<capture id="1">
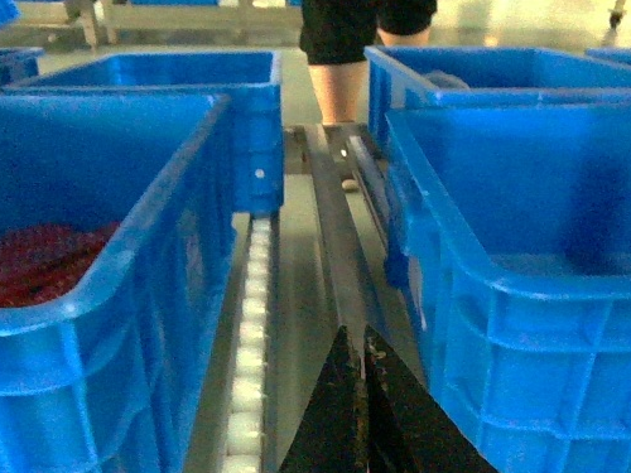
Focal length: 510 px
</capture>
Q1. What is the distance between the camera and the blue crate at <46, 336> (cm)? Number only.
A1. 16.9

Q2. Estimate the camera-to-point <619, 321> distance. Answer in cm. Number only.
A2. 19.7

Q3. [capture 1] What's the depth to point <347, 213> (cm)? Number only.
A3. 61.4

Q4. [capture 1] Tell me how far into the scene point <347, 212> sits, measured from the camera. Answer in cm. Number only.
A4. 61.7

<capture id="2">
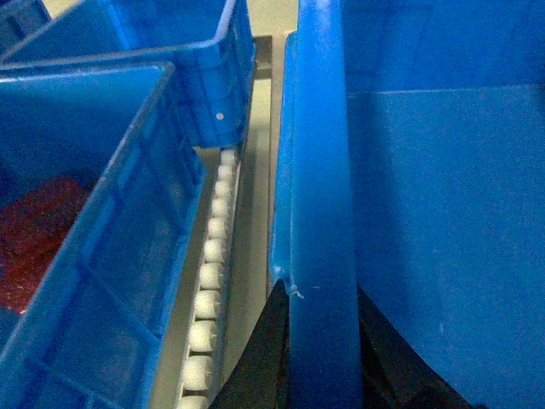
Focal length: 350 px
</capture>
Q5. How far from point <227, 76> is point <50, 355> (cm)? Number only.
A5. 39.4

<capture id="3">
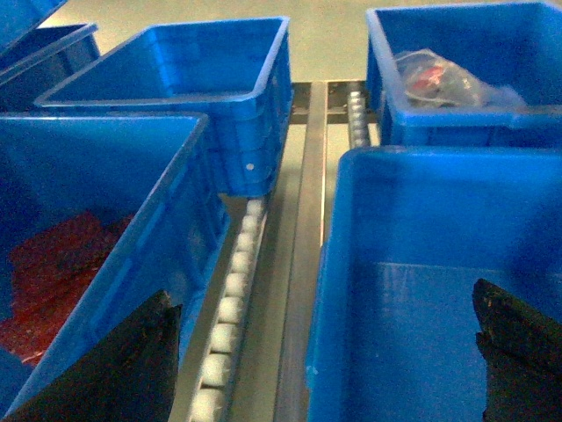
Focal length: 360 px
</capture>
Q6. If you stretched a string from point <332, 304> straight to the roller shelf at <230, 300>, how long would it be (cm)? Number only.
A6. 23.3

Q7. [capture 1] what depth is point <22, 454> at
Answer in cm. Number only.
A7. 18.9

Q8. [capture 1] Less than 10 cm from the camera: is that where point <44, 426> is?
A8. Nope

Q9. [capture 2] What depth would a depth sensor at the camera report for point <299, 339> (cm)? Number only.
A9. 7.1

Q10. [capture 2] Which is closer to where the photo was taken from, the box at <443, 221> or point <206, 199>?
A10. box at <443, 221>

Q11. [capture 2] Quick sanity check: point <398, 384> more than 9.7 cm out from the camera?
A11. Nope

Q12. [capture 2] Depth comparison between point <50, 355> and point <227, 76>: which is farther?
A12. point <227, 76>

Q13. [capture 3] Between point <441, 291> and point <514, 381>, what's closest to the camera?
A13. point <514, 381>

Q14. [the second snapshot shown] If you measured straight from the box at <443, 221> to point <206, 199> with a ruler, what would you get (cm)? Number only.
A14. 34.4

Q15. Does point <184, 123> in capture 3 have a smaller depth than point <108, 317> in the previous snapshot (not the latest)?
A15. Nope

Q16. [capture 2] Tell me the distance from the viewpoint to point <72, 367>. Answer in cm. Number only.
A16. 21.2

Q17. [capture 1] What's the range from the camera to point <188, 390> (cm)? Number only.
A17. 33.2

